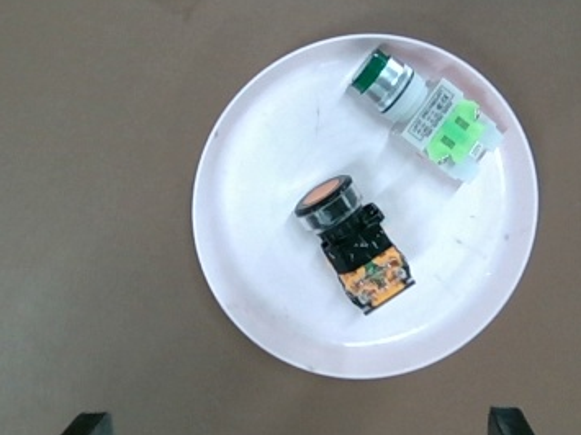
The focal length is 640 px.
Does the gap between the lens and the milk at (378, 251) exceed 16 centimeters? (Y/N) The camera can't see the milk from here.
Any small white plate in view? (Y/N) Y
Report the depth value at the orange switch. 32.4 centimeters
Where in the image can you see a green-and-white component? (424, 108)
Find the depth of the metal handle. This photo doesn't show any metal handle.
